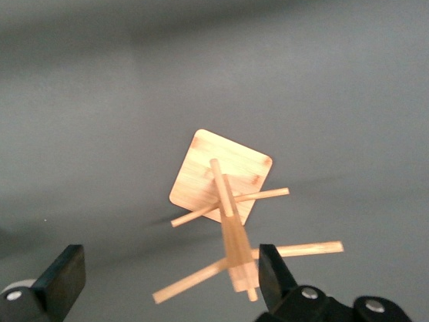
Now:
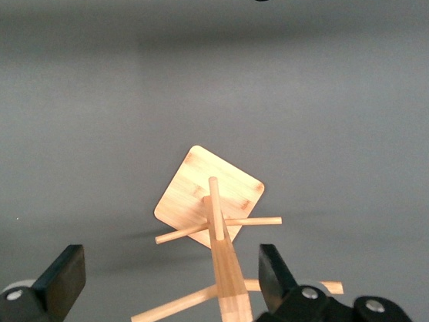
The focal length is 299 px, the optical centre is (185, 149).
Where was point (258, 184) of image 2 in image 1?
[265, 158]
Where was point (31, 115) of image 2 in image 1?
[42, 123]
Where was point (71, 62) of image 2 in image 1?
[70, 67]
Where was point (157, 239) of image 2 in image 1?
[173, 222]
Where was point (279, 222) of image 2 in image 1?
[287, 192]
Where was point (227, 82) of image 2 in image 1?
[222, 63]
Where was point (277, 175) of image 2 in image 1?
[283, 147]
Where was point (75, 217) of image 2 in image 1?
[97, 212]
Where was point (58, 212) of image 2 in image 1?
[80, 210]
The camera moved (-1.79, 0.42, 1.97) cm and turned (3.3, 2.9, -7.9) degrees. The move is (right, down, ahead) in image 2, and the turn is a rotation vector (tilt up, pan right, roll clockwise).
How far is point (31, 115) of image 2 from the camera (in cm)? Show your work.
Match in image 1: (42, 123)
Lens distortion: small
Without the rotation = (42, 123) rotated by (-3.3, -2.9, 7.9) degrees = (28, 119)
Parallax in y = 119 - 115 = 4 px, too small to triangulate
Depth ~ 57.8 cm
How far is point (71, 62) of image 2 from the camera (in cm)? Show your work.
Match in image 1: (70, 67)
Lens distortion: small
Without the rotation = (70, 67) rotated by (-3.3, -2.9, 7.9) degrees = (66, 68)
Parallax in y = 68 - 62 = 6 px, too small to triangulate
Depth ~ 57.1 cm
